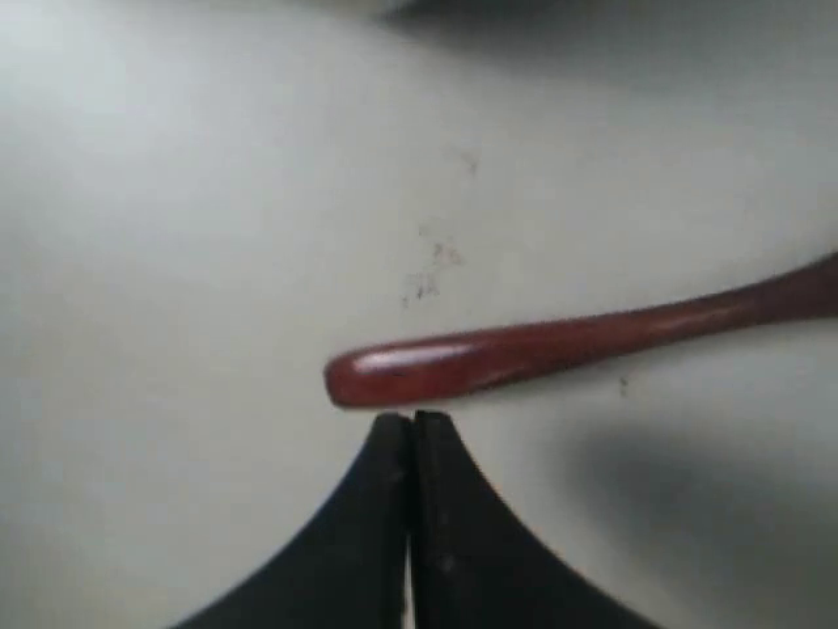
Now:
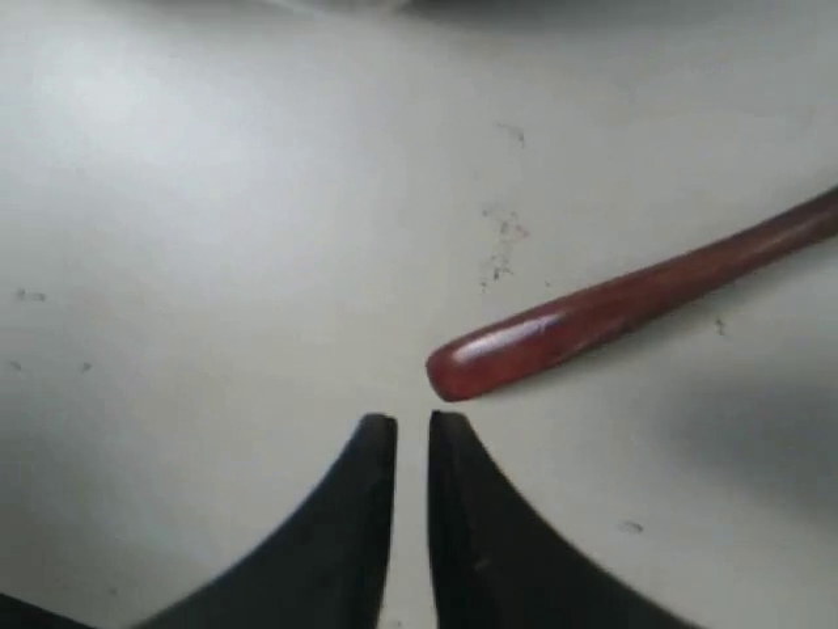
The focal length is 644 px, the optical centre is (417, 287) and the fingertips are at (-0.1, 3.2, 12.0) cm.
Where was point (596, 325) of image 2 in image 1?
[506, 363]
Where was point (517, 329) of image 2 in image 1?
[427, 351]
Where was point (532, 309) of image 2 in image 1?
[446, 336]
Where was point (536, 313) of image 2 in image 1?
[449, 340]
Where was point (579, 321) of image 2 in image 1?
[490, 356]
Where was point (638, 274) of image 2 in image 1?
[556, 321]
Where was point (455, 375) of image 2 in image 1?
[353, 383]
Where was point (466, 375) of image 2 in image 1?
[366, 386]
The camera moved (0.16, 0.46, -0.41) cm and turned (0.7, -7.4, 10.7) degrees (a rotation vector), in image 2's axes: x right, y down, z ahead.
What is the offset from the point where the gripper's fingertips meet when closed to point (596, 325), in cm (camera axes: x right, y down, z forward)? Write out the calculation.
Match in image 1: (506, 363)
Lens distortion: small
With the camera's turn undone = (506, 363) rotated by (-0.7, 7.4, -10.7) degrees = (606, 347)
Parallax in y = 347 - 325 = 22 px
Pixels from centre = 347 - 287 = 60 px
Depth = (focal length * move down - pixels from centre * move ahead) / parallax = (644 * 0.46 - 60 * (-0.41)) / 22 = (296.24 - (-24.6)) / 22 = 320.84 / 22 = 14.6 cm
Right of the camera = (x - centre x) * depth / focal length = (596 - 417) * 14.6 / 644 = 4.1 cm
Down from the camera = (y - centre y) * depth / focal length = (325 - 287) * 14.6 / 644 = 0.9 cm
From the fingertips = (right, down, depth) - fingertips = (4.1, 0.9, 14.6) - (-0.1, 3.2, 12.0) = (4.2, -2.3, 2.6) cm
Between the fingers? no
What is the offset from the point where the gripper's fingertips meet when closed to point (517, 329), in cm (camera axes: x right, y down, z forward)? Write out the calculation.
Match in image 1: (427, 351)
Lens distortion: small
With the camera's turn undone = (427, 351) rotated by (-0.7, 7.4, -10.7) degrees = (523, 349)
Parallax in y = 349 - 329 = 20 px
Pixels from centre = 349 - 287 = 62 px
Depth = (focal length * move down - pixels from centre * move ahead) / parallax = (644 * 0.46 - 62 * (-0.41)) / 20 = (296.24 - (-25.42)) / 20 = 321.66 / 20 = 16.1 cm
Right of the camera = (x - centre x) * depth / focal length = (517 - 417) * 16.1 / 644 = 2.5 cm
Down from the camera = (y - centre y) * depth / focal length = (329 - 287) * 16.1 / 644 = 1.1 cm
From the fingertips = (right, down, depth) - fingertips = (2.5, 1.1, 16.1) - (-0.1, 3.2, 12.0) = (2.6, -2.1, 4.1) cm
Between the fingers? no
